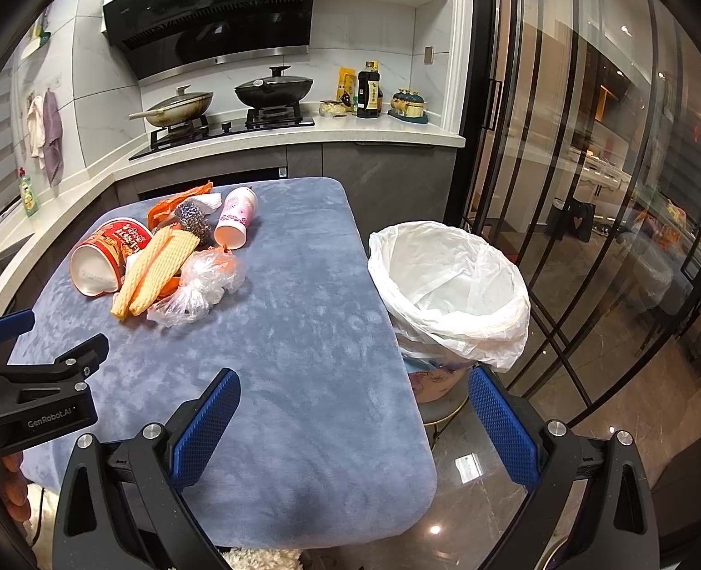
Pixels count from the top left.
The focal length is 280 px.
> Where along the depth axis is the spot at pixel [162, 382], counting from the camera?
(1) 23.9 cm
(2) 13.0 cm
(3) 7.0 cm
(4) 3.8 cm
1
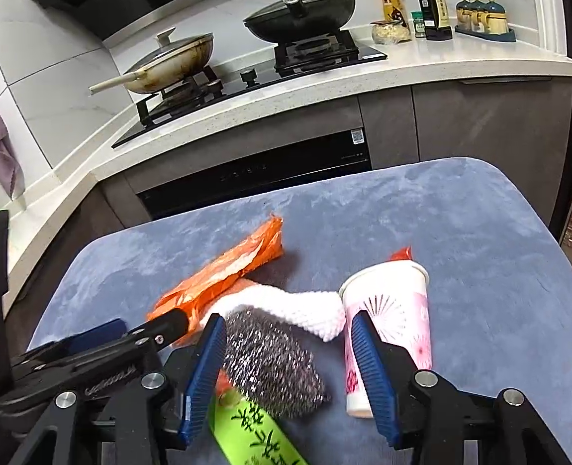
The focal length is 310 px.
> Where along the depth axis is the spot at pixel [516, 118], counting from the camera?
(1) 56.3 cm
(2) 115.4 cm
1
